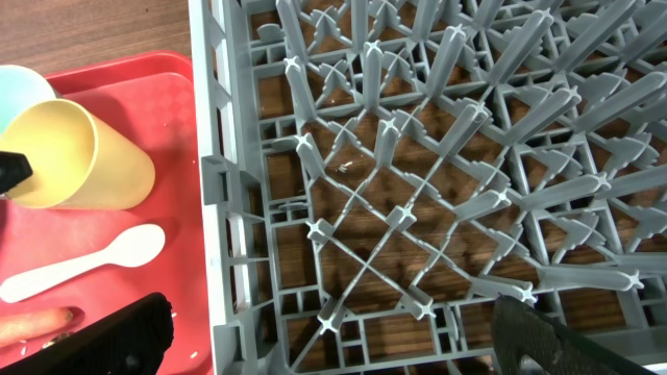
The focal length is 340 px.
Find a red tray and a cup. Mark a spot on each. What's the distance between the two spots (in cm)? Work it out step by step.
Red tray: at (132, 90), depth ~ 33.0 cm
Cup: at (94, 171), depth ~ 22.6 cm
Gap in the image plane ~ 9.1 cm
Depth gap = 33.0 - 22.6 = 10.4 cm
Total distance = sqrt(gap in the image plane**2 + depth gap**2) = sqrt(9.1**2 + 10.4**2) = 13.8 cm
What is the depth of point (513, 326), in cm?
8.4
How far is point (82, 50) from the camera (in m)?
0.349
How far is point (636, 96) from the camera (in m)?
0.204
